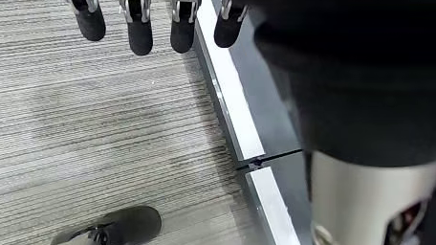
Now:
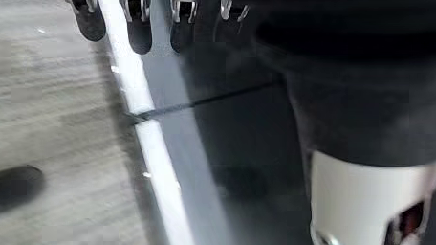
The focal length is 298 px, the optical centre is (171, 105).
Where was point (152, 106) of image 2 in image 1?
[261, 150]
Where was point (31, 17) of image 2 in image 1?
[145, 72]
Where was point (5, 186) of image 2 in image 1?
[129, 223]
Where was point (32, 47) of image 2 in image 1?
[146, 97]
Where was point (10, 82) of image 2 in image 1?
[130, 129]
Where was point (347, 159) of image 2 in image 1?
on the gripper
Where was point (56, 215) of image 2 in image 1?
out of view
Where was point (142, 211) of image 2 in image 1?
out of view
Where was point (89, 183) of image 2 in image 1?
[199, 224]
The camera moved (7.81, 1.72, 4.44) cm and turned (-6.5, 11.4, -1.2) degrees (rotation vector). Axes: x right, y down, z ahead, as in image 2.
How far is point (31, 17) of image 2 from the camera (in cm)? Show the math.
Same point in image 1: (145, 72)
Lens distortion: small
With the camera's turn undone = (145, 72) rotated by (6.5, -11.4, 1.2) degrees = (83, 34)
Disparity in x = 83 - 31 = 52 px
Pixels from centre = 83 - 171 = -88 px
Depth = (focal length * move right - pixels from centre * move ahead) / disparity = (298 * 7.81 - (-88) * 4.44) / 52 = (2327.38 - (-390.72)) / 52 = 2718.1 / 52 = 52.3 cm
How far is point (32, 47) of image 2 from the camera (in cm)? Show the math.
Same point in image 1: (146, 97)
Lens distortion: small
With the camera's turn undone = (146, 97) rotated by (6.5, -11.4, 1.2) degrees = (84, 61)
Disparity in x = 84 - 32 = 52 px
Pixels from centre = 84 - 171 = -87 px
Depth = (focal length * move right - pixels from centre * move ahead) / disparity = (298 * 7.81 - (-87) * 4.44) / 52 = (2327.38 - (-386.28)) / 52 = 2713.66 / 52 = 52.2 cm
